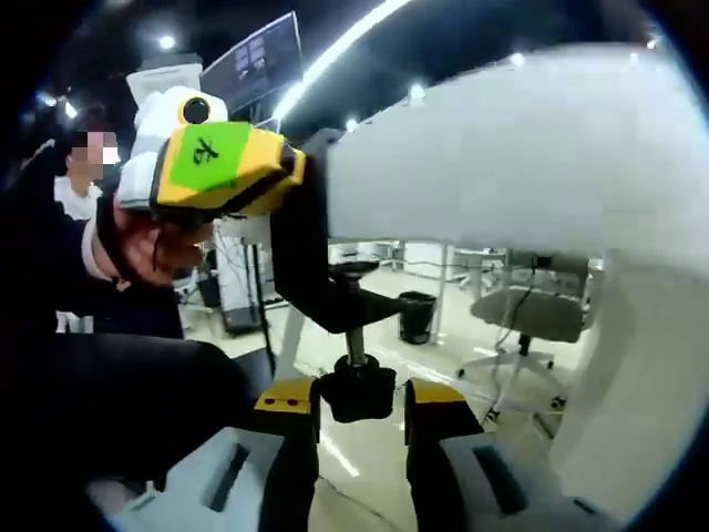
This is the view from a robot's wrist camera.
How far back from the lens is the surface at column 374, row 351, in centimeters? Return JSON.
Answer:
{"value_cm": 134.5}
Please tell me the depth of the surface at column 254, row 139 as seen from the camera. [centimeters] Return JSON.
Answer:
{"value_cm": 4.5}
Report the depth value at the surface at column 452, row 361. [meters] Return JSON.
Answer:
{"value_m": 1.158}
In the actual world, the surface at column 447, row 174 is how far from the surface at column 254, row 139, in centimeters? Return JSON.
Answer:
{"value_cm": 4.4}
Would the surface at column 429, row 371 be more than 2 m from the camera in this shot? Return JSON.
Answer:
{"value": false}
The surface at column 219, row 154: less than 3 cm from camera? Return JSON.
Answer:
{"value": false}
